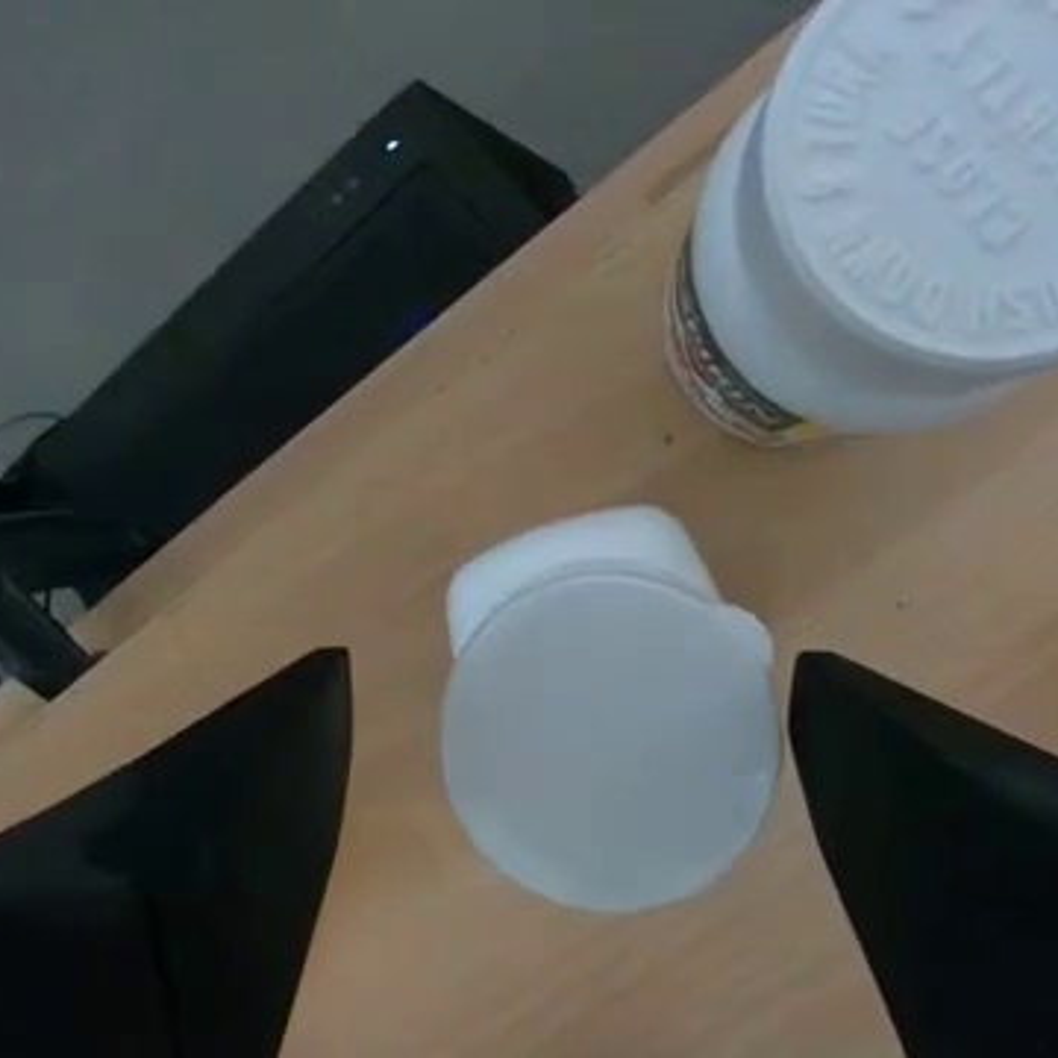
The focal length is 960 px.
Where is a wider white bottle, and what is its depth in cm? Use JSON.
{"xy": [953, 192], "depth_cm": 9.2}
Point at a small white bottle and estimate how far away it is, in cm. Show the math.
Pixel: (606, 721)
Edge pixels: (445, 709), (777, 709)
Apparent size = 777 − 445 = 332 px
Physical size ≈ 3.6 cm
Depth = focal length × physical size / apparent size = 960 × 3.6 / 332 = 10.4 cm
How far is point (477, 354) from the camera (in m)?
0.187
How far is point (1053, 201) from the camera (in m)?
0.091
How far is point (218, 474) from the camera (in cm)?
70.5
